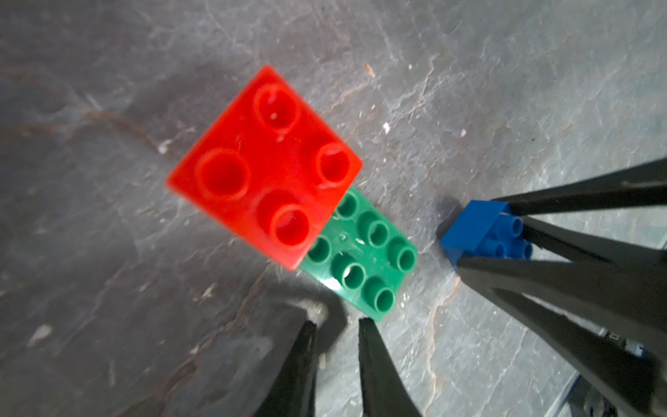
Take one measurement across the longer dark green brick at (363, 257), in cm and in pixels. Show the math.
Physical size ~ 3.0 cm
Opposite edges: (338, 294), (389, 221)
Size in pixels = sqrt((389 - 338)**2 + (294 - 221)**2) = 89 px
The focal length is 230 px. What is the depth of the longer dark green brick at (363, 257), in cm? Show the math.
Depth = focal length * physical size / size in pixels = 230 * 3.0 / 89 = 7.8 cm
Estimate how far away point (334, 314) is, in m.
0.10
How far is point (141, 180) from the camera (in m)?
0.07
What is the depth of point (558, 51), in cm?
17.2
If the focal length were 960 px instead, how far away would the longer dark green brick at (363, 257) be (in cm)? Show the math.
Depth = focal length * physical size / size in pixels = 960 * 3.0 / 89 = 32.4 cm
